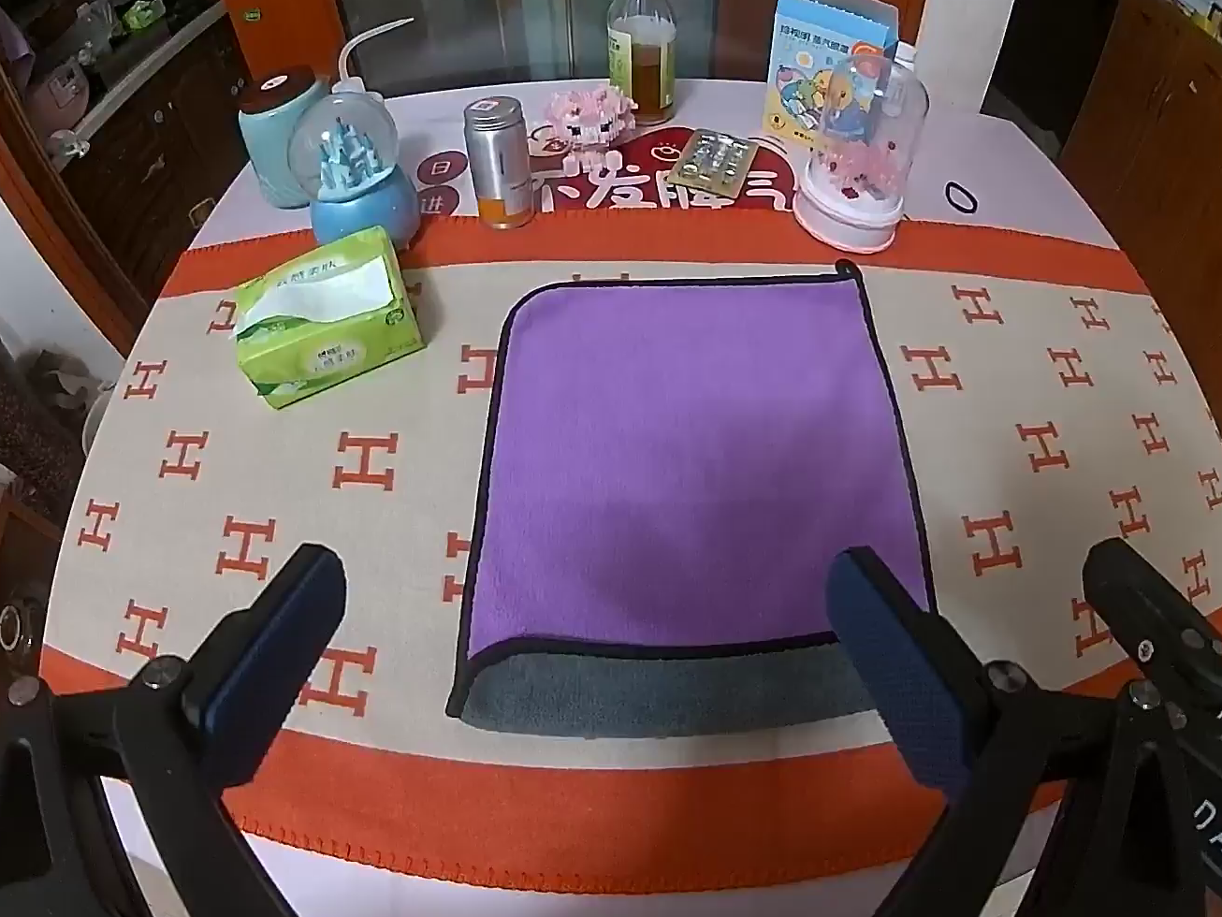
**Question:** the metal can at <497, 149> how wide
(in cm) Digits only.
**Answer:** 5.1

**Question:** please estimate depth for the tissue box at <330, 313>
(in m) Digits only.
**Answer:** 0.375

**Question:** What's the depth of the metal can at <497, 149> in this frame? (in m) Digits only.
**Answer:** 0.444

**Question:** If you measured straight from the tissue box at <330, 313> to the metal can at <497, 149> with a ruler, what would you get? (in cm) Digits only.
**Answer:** 19.3

